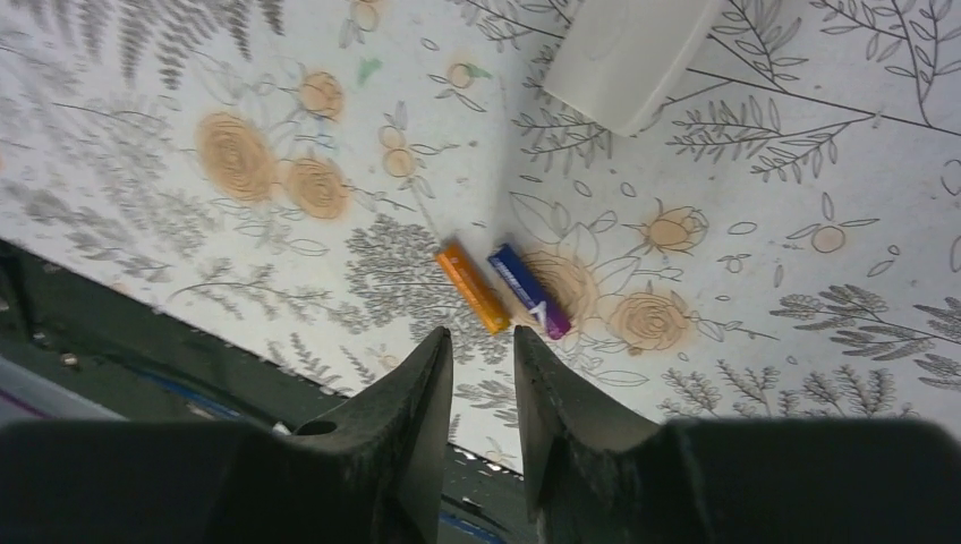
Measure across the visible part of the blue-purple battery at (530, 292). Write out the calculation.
Actual size ≈ 4.3 cm
Edge pixels: (496, 249), (564, 334)
Apparent size = √((564 − 496)² + (334 − 249)²) = 109 px
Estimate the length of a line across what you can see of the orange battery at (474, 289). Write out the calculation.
Actual size ≈ 4.2 cm
Edge pixels: (443, 246), (503, 329)
Apparent size = √((503 − 443)² + (329 − 246)²) = 102 px
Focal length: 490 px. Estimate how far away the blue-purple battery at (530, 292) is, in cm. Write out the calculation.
Distance from the camera = focal length × actual size ÷ apparent size = 490 × 4.3 ÷ 109 = 19.3 cm
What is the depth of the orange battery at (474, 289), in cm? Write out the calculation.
Distance from the camera = focal length × actual size ÷ apparent size = 490 × 4.2 ÷ 102 = 20.2 cm
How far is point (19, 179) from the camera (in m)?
0.265
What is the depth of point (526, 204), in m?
0.183
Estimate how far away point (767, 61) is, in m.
0.139
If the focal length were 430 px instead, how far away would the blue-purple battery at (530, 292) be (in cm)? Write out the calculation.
Distance from the camera = focal length × actual size ÷ apparent size = 430 × 4.3 ÷ 109 = 17.0 cm
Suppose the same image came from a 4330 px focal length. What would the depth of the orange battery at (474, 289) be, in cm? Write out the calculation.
Distance from the camera = focal length × actual size ÷ apparent size = 4330 × 4.2 ÷ 102 = 178.3 cm
